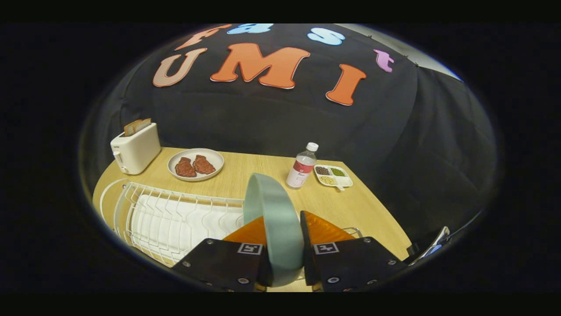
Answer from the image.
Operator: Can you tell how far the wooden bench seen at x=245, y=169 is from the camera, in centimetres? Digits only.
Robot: 49.4
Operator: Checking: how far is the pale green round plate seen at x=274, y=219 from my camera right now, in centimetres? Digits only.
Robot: 9.8
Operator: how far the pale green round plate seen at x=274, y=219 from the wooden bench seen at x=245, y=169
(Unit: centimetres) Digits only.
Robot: 41.7
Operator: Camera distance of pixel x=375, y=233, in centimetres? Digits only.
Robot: 32.5
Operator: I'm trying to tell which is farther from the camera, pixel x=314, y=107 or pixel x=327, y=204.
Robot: pixel x=314, y=107
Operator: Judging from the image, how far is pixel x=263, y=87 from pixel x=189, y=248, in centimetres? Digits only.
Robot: 60.2
